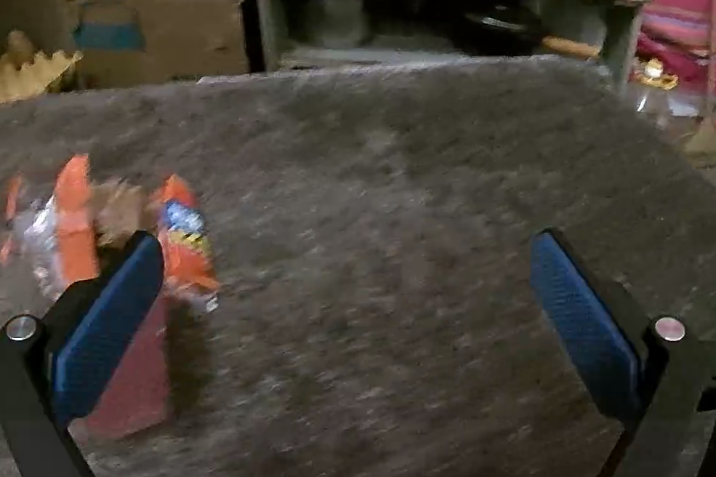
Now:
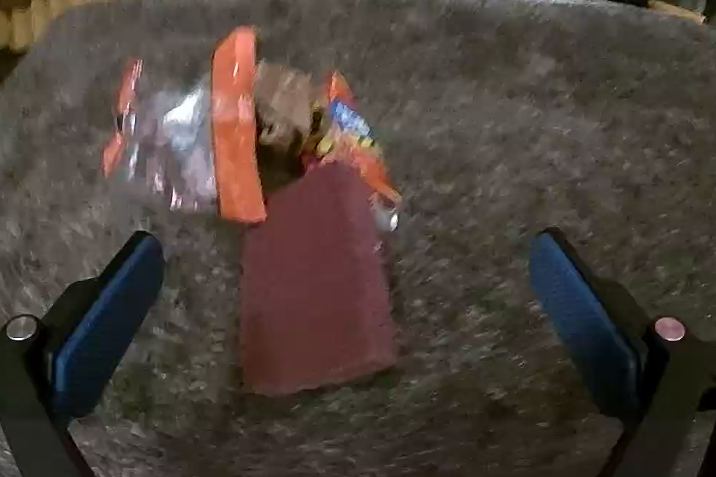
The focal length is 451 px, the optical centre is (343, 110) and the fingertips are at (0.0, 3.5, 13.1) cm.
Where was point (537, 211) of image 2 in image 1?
[341, 290]
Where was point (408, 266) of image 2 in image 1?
[218, 341]
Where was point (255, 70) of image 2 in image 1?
[87, 188]
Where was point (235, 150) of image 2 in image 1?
[76, 253]
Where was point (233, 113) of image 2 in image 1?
[73, 223]
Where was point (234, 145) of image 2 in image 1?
[76, 250]
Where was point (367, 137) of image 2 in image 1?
[196, 232]
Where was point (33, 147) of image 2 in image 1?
out of view
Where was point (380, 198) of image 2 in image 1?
[194, 286]
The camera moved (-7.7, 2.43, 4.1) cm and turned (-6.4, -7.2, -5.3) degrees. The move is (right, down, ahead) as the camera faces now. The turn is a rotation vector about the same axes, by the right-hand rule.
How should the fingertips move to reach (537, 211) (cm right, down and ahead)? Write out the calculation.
In image 1: (341, 290)
Lens distortion: too large to triangulate
Estimated depth: about 21.0 cm
Right of the camera: about 9.8 cm
Down from the camera: about 5.1 cm
Offset = (right, down, depth) - fingertips = (9.8, 5.1, 21.0) - (0.0, 3.5, 13.1) = (9.8, 1.6, 7.9) cm
Is that point where the fingertips would close? no
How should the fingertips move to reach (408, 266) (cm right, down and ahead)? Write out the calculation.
In image 1: (218, 341)
Lens distortion: too large to triangulate
Estimated depth: about 18.8 cm
Right of the camera: about 2.8 cm
Down from the camera: about 6.8 cm
Offset = (right, down, depth) - fingertips = (2.8, 6.8, 18.8) - (0.0, 3.5, 13.1) = (2.8, 3.3, 5.7) cm
Is that point where the fingertips would close? no
